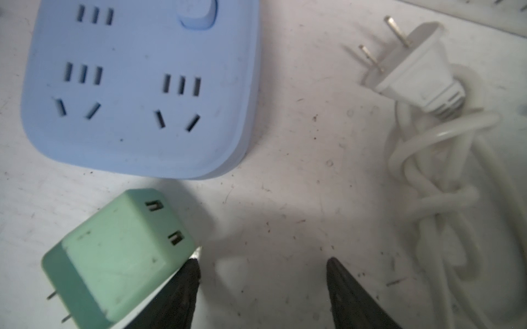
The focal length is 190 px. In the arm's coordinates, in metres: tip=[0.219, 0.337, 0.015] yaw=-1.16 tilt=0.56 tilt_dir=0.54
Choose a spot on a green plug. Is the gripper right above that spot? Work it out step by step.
Green plug: at (123, 251)
Going straight down, the gripper lands at: (261, 262)
Offset right in the image: about -0.055 m
Offset up in the image: about 0.013 m
Image right, in the arm's axes = (cos(yaw), sin(yaw)) = (cos(-1.16), sin(-1.16)) = (0.399, -0.917)
Image up, in the arm's axes = (-sin(yaw), cos(yaw)) = (0.917, 0.399)
Move = offset right * image right + offset up * image up = -0.055 * (0.399, -0.917) + 0.013 * (0.917, 0.399) = (-0.010, 0.056) m
Target = tip + move = (0.219, 0.337) + (-0.010, 0.056) = (0.209, 0.393) m
Length of the move = sqrt((-0.010)^2 + 0.056^2) = 0.057 m
Lined up (within 0.02 m)? 0.057 >= 0.02, so no
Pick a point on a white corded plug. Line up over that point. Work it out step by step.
White corded plug: at (414, 77)
Going straight down, the gripper lands at: (261, 262)
Offset right in the image: about 0.071 m
Offset up in the image: about 0.085 m
Image right, in the arm's axes = (cos(yaw), sin(yaw)) = (cos(-1.16), sin(-1.16)) = (0.399, -0.917)
Image up, in the arm's axes = (-sin(yaw), cos(yaw)) = (0.917, 0.399)
Move = offset right * image right + offset up * image up = 0.071 * (0.399, -0.917) + 0.085 * (0.917, 0.399) = (0.106, -0.031) m
Target = tip + move = (0.219, 0.337) + (0.106, -0.031) = (0.325, 0.306) m
Length of the move = sqrt(0.106^2 + (-0.031)^2) = 0.110 m
Lined up before the move (within 0.02 m)? 0.110 >= 0.02, so no
